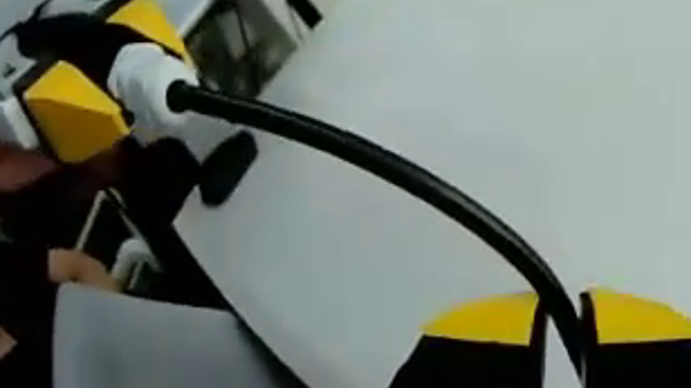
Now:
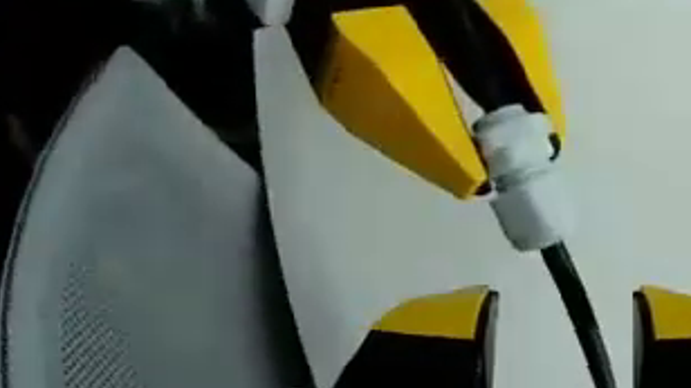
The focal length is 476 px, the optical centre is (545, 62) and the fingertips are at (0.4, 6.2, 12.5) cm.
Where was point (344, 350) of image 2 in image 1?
[379, 385]
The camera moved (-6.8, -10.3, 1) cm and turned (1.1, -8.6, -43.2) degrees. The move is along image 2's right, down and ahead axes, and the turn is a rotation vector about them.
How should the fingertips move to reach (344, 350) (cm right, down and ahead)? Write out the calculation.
Match in image 1: (379, 385)
Lens distortion: too large to triangulate
Depth by eye ≈ 24.4 cm
Right of the camera ≈ -12.9 cm
Down from the camera ≈ 18.5 cm
From the fingertips = (right, down, depth) − fingertips = (-12.9, 18.5, 24.4) − (0.4, 6.2, 12.5) = (-13.3, 12.3, 11.9) cm
Is that point where the fingertips would close? no
